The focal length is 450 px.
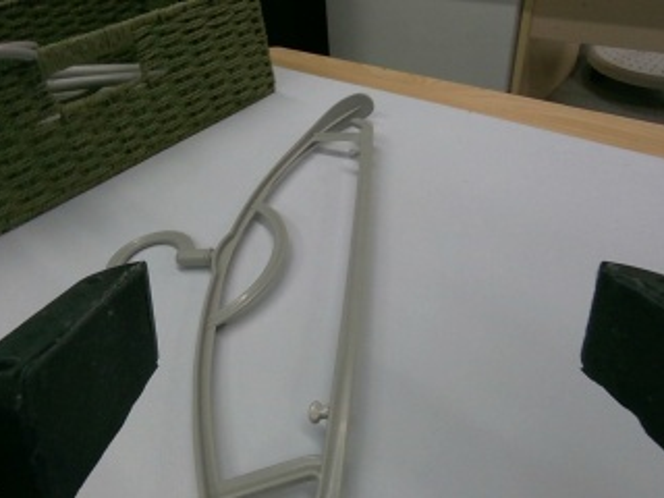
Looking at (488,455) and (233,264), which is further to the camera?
(233,264)

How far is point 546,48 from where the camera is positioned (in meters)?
1.476

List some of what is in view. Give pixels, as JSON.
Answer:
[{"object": "hanger", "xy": [360, 250]}]

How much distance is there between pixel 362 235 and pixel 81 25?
1.701ft

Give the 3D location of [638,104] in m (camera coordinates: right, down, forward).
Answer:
(1.050, -0.495, 1.545)

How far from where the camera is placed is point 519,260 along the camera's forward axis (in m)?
0.286

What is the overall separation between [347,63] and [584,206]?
39.6cm

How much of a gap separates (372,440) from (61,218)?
32.5 cm

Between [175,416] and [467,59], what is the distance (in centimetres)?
148.1

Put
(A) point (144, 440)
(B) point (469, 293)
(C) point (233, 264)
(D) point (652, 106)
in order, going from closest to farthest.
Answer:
1. (A) point (144, 440)
2. (B) point (469, 293)
3. (C) point (233, 264)
4. (D) point (652, 106)

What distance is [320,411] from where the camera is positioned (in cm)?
21.8

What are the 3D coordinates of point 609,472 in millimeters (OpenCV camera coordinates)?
(117, 94, 190)

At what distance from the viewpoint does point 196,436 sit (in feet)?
0.717

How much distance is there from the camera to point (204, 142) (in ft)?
1.497

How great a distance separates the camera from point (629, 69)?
1.522 meters

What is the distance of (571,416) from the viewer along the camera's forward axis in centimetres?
21.0

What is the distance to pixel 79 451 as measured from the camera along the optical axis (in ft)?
0.221

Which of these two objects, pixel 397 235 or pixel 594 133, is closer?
pixel 397 235
